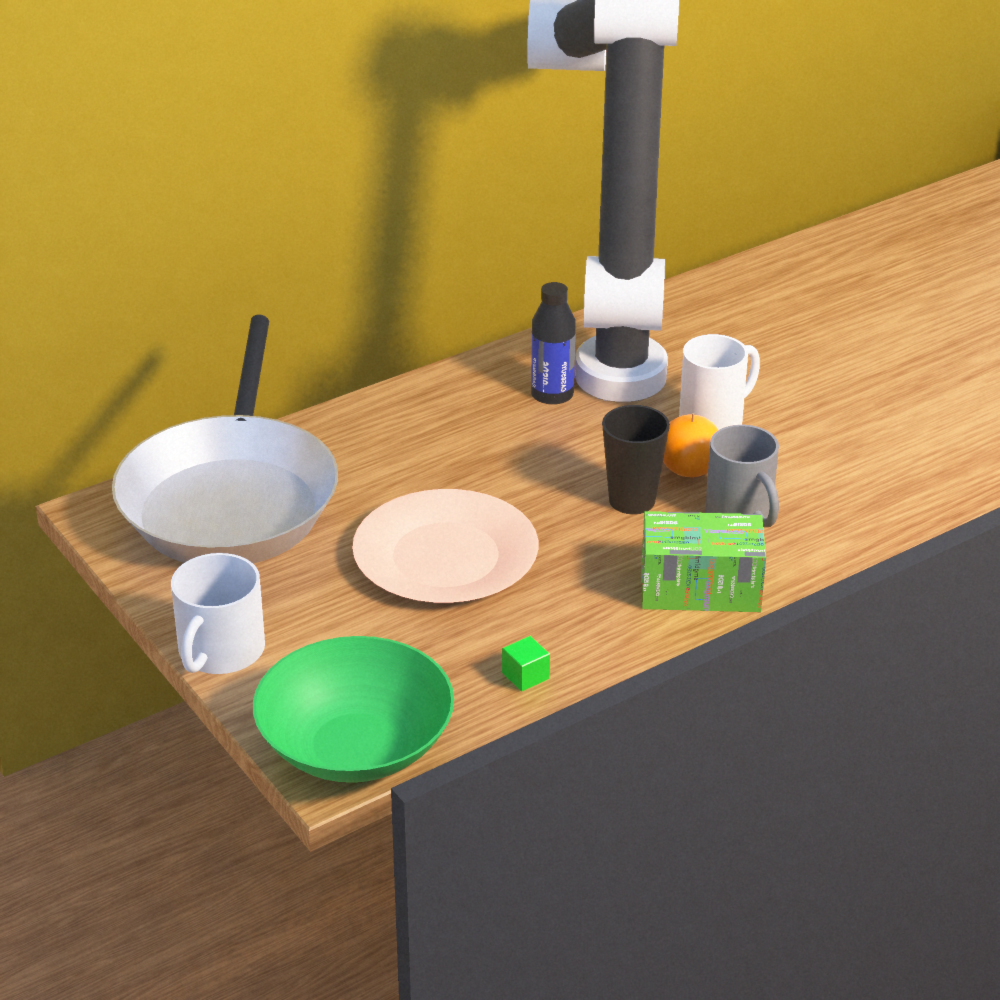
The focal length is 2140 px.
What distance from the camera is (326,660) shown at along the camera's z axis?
204.9 centimetres

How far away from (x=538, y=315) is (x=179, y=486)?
447 millimetres

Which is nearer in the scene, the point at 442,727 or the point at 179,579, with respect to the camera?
the point at 442,727

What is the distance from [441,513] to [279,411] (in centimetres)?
57.5

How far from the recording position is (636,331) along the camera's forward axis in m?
2.445

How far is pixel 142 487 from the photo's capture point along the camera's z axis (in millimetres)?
2318

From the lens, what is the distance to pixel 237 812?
2796 millimetres

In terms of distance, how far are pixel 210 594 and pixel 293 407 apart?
71.0 centimetres

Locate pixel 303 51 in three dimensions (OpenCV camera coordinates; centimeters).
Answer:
(-23.3, -53.3, 254.0)

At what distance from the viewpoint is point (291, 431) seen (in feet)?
7.737

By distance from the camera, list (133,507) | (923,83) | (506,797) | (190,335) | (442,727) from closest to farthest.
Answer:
(506,797)
(442,727)
(133,507)
(190,335)
(923,83)

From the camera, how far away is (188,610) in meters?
2.054

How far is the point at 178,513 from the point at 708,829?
698mm

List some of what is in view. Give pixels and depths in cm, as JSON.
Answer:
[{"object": "pan", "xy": [227, 478], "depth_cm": 234.8}, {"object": "cup", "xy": [634, 456], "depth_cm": 224.8}]

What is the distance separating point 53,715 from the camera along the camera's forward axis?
2844 millimetres

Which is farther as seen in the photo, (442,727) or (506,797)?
(442,727)

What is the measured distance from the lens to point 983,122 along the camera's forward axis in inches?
131.14

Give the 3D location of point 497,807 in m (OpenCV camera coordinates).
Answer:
(-0.002, 0.252, 1.753)
